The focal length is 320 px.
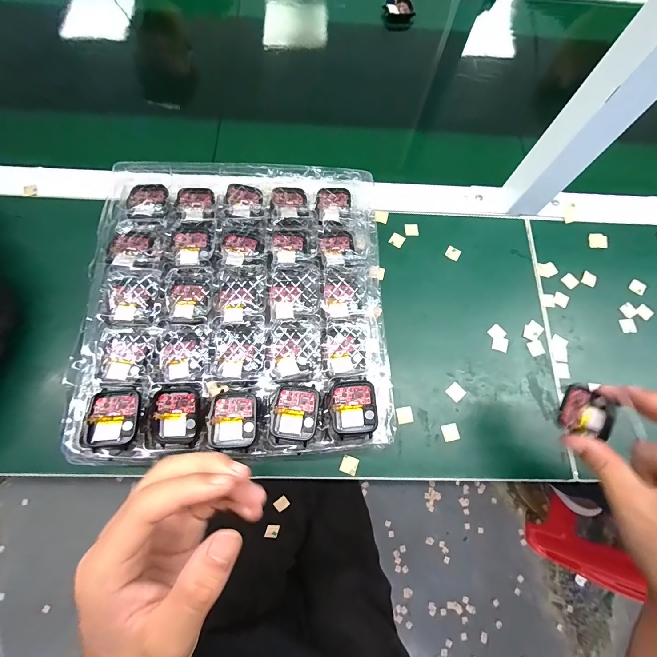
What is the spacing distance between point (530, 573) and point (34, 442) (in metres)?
1.221

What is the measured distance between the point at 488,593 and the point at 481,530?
0.161 metres

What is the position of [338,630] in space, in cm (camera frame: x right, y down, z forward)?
(1.1, 33.7, 35.6)

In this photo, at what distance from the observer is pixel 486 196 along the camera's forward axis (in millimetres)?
397

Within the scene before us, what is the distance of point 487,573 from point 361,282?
1.058 m

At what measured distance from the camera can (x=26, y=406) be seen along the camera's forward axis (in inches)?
12.49

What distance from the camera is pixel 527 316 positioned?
35.5 cm

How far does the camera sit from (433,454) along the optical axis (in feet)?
1.029

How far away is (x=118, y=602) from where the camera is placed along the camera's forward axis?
156 mm

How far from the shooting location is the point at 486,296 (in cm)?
36.1

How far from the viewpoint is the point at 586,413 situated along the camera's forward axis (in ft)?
0.827

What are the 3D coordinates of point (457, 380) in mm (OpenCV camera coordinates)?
(135, 54, 335)

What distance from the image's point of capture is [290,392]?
0.269 m

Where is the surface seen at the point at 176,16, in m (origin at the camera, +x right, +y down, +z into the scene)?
(-0.474, -0.975, 0.998)

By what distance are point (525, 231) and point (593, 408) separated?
228 mm

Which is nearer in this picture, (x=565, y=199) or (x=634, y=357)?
(x=634, y=357)

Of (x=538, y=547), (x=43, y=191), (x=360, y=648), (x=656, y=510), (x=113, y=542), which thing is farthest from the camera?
(x=538, y=547)

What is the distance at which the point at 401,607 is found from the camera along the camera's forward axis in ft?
2.854

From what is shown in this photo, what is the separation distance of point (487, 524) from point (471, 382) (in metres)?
0.871

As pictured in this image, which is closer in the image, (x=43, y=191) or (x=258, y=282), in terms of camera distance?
(x=258, y=282)

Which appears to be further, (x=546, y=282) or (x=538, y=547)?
(x=538, y=547)

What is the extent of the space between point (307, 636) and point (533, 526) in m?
0.896

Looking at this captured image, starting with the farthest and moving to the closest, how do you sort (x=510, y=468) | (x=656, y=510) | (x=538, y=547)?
1. (x=538, y=547)
2. (x=510, y=468)
3. (x=656, y=510)
